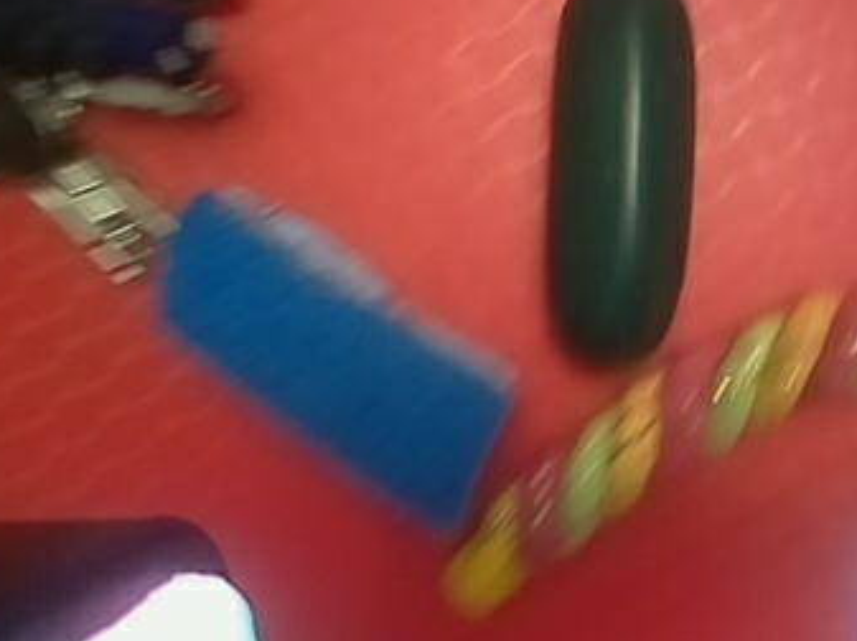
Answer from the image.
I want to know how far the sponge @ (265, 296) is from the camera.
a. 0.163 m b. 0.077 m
a
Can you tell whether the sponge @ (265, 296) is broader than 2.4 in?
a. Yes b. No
b
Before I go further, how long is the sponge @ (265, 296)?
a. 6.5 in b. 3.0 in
b
